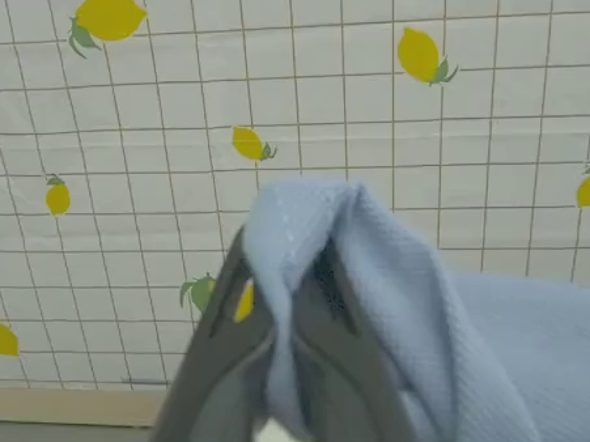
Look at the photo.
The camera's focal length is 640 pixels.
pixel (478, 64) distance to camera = 64.1 centimetres
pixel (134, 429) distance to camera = 87.8 centimetres
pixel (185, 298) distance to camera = 78.8 centimetres
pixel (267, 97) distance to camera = 66.9 centimetres
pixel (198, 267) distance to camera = 76.7 centimetres
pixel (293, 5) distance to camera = 62.6 centimetres
